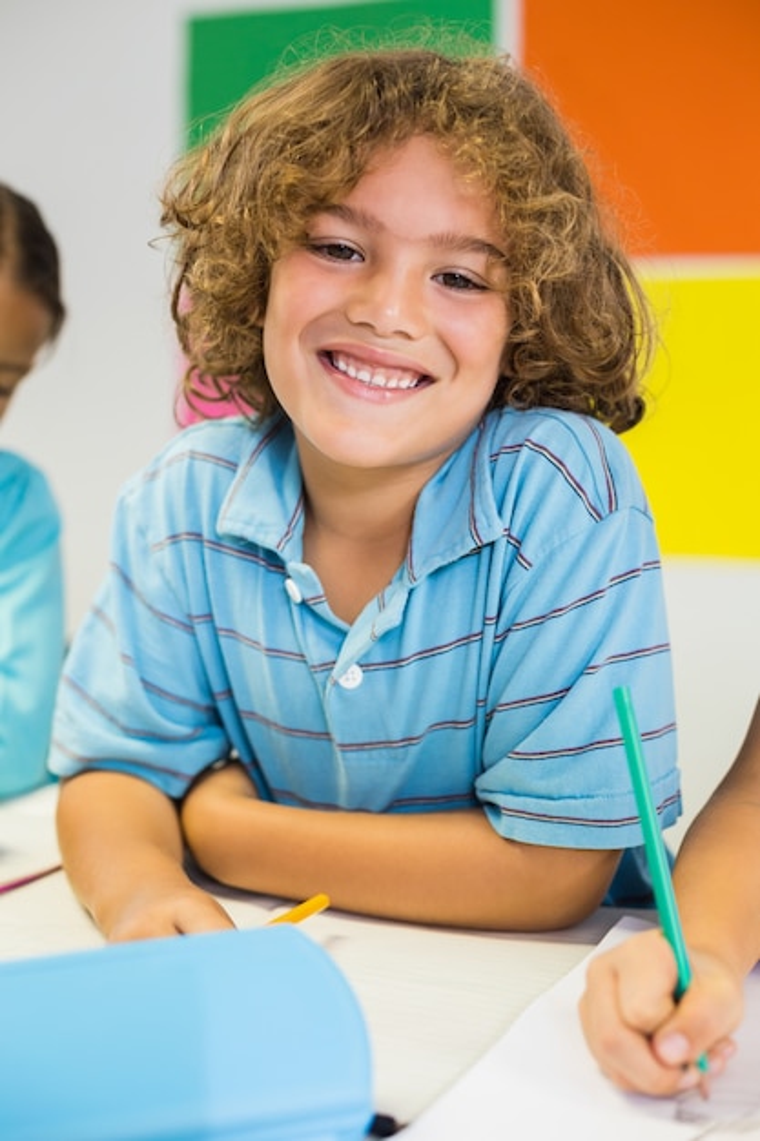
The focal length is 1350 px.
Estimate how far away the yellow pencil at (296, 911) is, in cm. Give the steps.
Edges: (268, 925), (327, 896)
Real size across the view ≈ 3.1 cm
Apparent size = √((327 - 268)² + (925 - 896)²) = 66 px
Distance from the camera = focal length × real size / apparent size = 1350 × 3.1 / 66 = 63.4 cm
